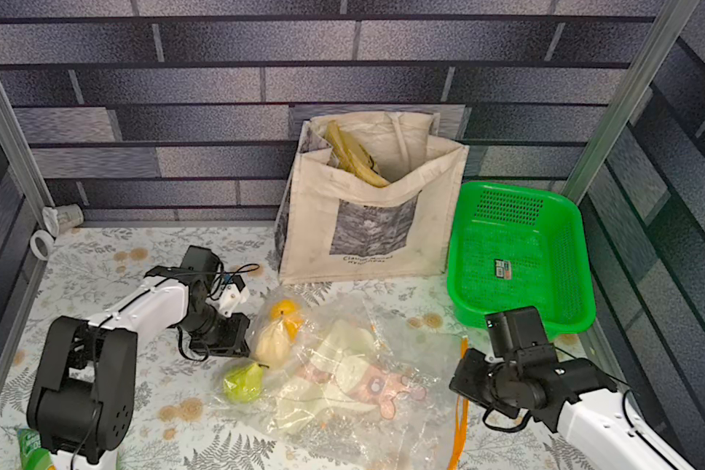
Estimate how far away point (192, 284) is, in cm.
75.1
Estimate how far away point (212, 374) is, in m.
0.99
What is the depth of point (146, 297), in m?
0.67
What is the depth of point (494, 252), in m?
1.18
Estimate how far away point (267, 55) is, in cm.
96.9
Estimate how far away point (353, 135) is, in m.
1.09
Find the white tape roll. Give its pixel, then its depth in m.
(56, 219), 1.172 m
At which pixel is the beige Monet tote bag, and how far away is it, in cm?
(331, 224), 99.5 cm
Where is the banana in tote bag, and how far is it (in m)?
(352, 155), 0.965 m
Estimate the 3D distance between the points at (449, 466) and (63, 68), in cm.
93.4
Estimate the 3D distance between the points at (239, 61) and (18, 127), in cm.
47.3
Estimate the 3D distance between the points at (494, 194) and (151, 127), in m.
0.77
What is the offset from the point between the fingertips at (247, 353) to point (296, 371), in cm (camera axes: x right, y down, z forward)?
8.8, 3.0, -1.9
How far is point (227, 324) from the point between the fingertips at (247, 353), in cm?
10.7
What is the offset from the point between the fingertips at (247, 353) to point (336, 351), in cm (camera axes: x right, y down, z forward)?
15.7, -1.1, -4.4
